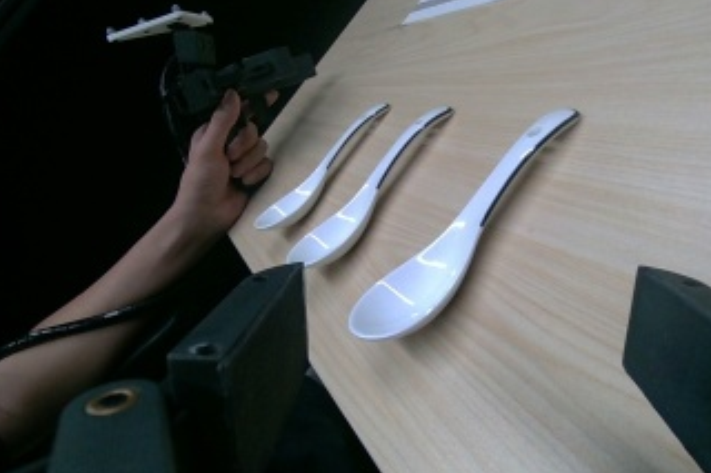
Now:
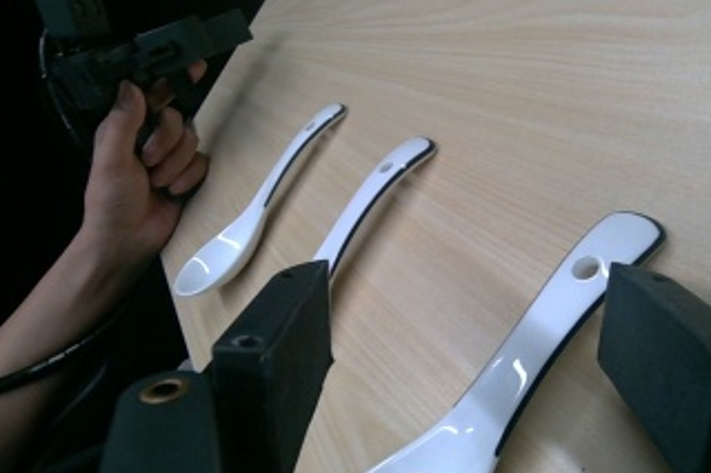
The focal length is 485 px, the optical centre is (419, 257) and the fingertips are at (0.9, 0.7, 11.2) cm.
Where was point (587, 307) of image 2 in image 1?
[529, 151]
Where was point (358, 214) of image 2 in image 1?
[395, 153]
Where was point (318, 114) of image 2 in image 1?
[367, 112]
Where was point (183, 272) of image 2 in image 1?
[261, 217]
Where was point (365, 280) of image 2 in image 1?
[402, 192]
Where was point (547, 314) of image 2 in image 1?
[509, 158]
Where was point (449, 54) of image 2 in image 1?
[464, 61]
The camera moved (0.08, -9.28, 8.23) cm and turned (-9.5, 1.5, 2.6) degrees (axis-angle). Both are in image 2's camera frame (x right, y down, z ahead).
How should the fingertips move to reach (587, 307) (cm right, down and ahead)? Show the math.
Same point in image 1: (529, 151)
Lens distortion: small
With the camera's turn undone = (529, 151) rotated by (9.5, -1.5, -2.6) degrees = (514, 59)
Shift in y = 59 - 307 = -248 px
Pixels from centre = 59 - 257 = -198 px
Depth = (focal length * move down - pixels from centre * move ahead) / shift = (485 * (-9.28) - (-198) * 8.23) / (-248) = (-4500.8 - (-1629.54)) / (-248) = -2871.26 / (-248) = 11.6 cm
Right of the camera = (x - centre x) * depth / focal length = (587 - 419) * 11.6 / 485 = 4.0 cm
Down from the camera = (y - centre y) * depth / focal length = (307 - 257) * 11.6 / 485 = 1.2 cm
From the fingertips = (right, down, depth) - fingertips = (4.0, 1.2, 11.6) - (0.9, 0.7, 11.2) = (3.1, 0.5, 0.4) cm
Would the fingertips close on that exact spot? maybe
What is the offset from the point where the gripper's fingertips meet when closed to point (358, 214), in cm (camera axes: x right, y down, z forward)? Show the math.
Same point in image 1: (395, 153)
Lens distortion: small
With the camera's turn undone = (395, 153) rotated by (9.5, -1.5, -2.6) degrees = (374, 66)
Shift in y = 66 - 214 = -148 px
Pixels from centre = 66 - 257 = -191 px
Depth = (focal length * move down - pixels from centre * move ahead) / shift = (485 * (-9.28) - (-191) * 8.23) / (-148) = (-4500.8 - (-1571.93)) / (-148) = -2928.87 / (-148) = 19.8 cm
Right of the camera = (x - centre x) * depth / focal length = (358 - 419) * 19.8 / 485 = -2.5 cm
Down from the camera = (y - centre y) * depth / focal length = (214 - 257) * 19.8 / 485 = -1.8 cm
From the fingertips = (right, down, depth) - fingertips = (-2.5, -1.8, 19.8) - (0.9, 0.7, 11.2) = (-3.4, -2.5, 8.6) cm
Would the fingertips close on that exact spot? no
